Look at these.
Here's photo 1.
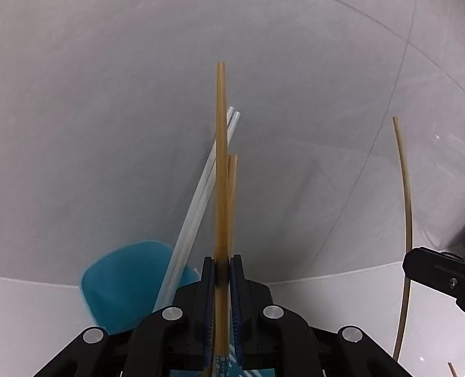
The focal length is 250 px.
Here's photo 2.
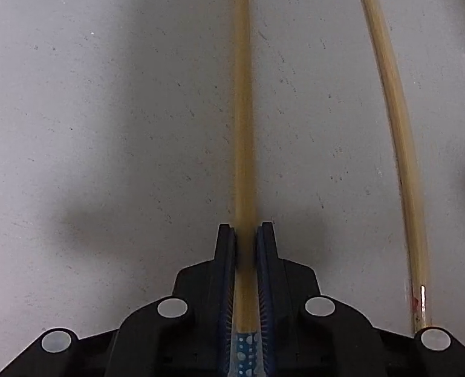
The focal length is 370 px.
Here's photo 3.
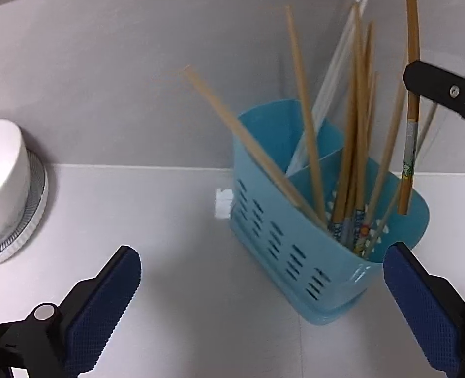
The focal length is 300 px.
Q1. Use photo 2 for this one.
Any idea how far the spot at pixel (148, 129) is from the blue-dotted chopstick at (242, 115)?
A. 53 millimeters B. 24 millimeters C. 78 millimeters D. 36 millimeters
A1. D

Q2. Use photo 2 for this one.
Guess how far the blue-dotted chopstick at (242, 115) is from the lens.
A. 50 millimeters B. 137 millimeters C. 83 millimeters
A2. B

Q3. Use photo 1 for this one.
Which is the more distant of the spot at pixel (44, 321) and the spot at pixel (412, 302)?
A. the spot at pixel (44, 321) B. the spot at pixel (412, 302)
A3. B

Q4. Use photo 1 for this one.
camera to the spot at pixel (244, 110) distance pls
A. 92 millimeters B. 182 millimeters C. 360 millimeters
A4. B

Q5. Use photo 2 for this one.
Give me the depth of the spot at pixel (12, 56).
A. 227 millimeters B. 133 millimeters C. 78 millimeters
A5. B

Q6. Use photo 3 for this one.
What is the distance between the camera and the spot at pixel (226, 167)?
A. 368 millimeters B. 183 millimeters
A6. A

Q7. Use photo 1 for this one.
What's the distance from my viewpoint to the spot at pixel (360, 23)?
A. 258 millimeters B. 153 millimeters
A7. B

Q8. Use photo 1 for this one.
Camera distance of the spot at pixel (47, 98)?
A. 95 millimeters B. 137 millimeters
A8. B

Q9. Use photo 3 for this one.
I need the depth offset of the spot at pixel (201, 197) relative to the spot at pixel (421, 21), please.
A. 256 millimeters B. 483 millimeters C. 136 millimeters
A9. C

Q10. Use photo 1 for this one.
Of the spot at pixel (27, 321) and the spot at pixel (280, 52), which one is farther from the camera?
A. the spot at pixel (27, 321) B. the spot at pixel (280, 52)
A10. A

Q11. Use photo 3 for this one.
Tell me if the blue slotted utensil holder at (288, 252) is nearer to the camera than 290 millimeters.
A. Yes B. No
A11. A

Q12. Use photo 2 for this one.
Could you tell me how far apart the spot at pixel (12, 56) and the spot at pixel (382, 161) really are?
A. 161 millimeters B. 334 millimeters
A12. A

